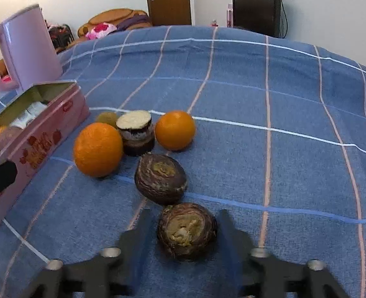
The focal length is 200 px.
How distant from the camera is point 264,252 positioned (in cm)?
7.0

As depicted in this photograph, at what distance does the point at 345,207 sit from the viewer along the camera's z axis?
0.114m

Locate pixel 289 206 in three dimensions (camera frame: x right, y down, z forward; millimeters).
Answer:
(78, 41, 125)

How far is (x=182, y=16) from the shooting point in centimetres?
355.9

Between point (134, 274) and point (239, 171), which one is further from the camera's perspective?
point (239, 171)

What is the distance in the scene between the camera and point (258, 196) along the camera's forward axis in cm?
13.6

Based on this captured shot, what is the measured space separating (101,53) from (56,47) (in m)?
3.795

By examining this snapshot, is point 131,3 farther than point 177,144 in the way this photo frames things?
Yes

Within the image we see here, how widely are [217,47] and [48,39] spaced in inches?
15.38

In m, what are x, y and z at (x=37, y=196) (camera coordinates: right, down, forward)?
(-0.143, 0.043, 0.149)

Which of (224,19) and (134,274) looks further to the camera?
(224,19)

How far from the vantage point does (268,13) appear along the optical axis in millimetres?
1140

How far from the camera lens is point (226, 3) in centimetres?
204.4

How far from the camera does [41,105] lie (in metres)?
0.279

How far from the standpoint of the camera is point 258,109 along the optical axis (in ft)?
0.707

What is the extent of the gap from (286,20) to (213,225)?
64.88 inches

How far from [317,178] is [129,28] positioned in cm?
341.4
